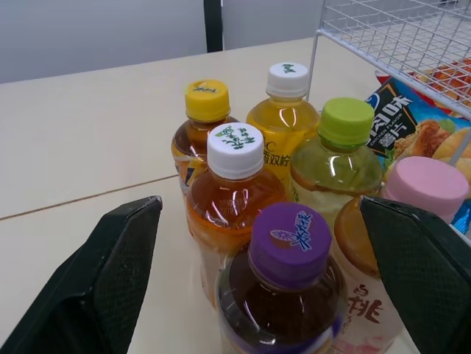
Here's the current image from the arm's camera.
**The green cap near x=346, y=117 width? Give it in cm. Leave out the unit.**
3

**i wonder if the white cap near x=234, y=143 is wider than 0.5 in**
yes

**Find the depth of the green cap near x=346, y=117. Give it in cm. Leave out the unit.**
16

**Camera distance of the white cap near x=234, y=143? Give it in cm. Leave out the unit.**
14

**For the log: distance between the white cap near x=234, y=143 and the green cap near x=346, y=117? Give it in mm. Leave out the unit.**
66

